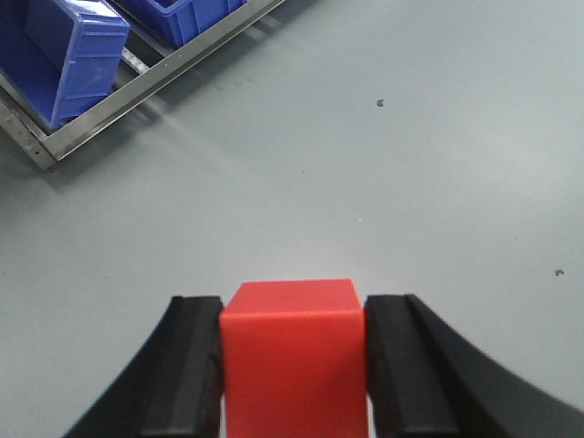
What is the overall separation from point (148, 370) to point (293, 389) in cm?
3.7

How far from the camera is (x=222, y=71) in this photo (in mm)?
1742

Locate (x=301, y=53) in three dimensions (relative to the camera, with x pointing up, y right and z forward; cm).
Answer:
(56.3, 3.8, 168.9)

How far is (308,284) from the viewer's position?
0.420ft

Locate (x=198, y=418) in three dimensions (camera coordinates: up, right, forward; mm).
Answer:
(-36, -16, 76)

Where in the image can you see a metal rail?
[145, 96]

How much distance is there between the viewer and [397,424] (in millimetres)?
75

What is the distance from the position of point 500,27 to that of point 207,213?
1.331 m

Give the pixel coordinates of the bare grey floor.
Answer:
(411, 164)

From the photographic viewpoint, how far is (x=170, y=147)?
1.490 metres

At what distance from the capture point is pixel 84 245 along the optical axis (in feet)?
4.216

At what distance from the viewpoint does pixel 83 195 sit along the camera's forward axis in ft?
4.730

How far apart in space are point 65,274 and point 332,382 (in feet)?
4.299

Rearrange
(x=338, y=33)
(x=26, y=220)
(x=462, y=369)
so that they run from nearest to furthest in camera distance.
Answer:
(x=462, y=369) < (x=26, y=220) < (x=338, y=33)

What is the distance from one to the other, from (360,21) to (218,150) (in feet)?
2.799

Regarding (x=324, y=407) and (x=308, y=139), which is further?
(x=308, y=139)

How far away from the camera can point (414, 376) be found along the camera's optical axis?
8.5 centimetres

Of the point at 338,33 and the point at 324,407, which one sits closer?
the point at 324,407

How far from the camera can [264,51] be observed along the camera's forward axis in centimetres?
175.9
